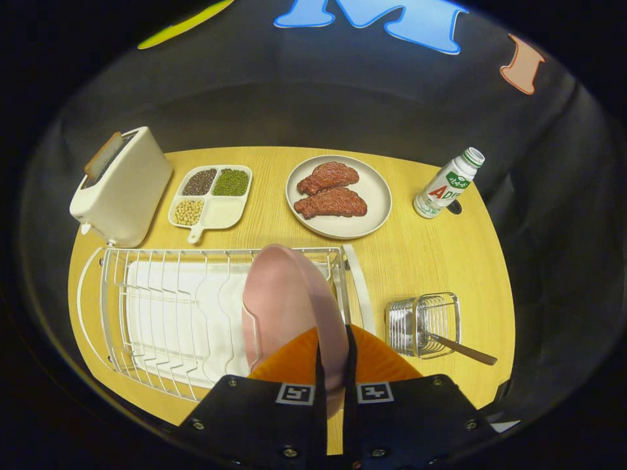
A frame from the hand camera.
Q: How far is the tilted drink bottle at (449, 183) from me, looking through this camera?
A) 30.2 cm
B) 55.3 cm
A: A)
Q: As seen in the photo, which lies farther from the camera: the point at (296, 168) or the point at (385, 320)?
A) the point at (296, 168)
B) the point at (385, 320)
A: A)
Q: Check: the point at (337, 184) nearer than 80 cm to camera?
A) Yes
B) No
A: A)
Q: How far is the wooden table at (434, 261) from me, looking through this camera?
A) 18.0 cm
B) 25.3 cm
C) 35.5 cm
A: C)
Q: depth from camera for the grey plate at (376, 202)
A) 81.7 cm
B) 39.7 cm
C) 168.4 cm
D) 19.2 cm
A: B)
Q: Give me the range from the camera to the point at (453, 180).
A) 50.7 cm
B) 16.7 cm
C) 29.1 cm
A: C)
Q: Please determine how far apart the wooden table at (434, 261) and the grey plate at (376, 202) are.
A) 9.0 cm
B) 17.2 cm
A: B)
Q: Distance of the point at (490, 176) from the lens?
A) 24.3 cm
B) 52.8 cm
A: B)
